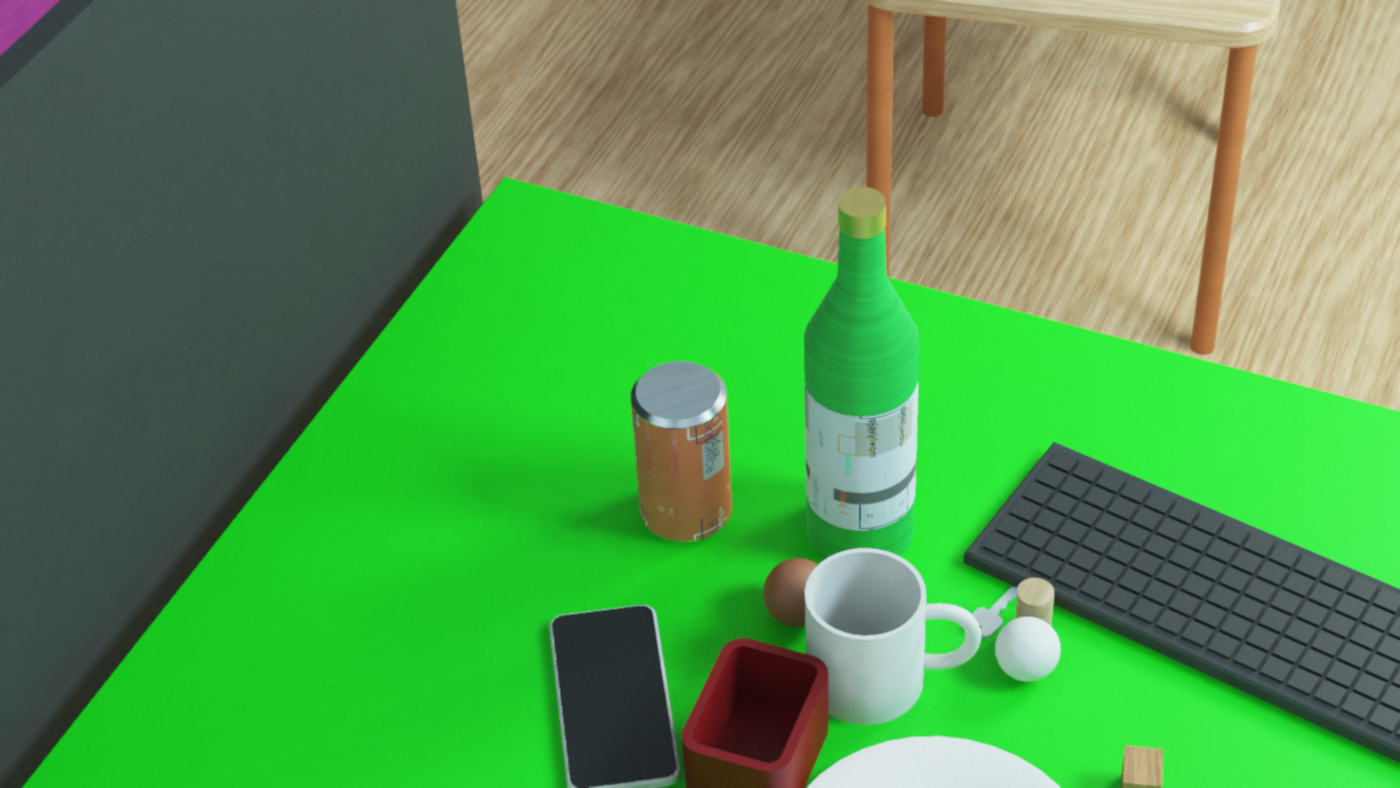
The bottle @ (861, 395) appears at a camera distance of 5 feet.
The mug @ (872, 608) sits 5 feet from the camera.
Seen from the camera, the ball @ (788, 591) lies at a depth of 5 feet.
Measured from the camera, the phone @ (613, 699) is 5 feet away.
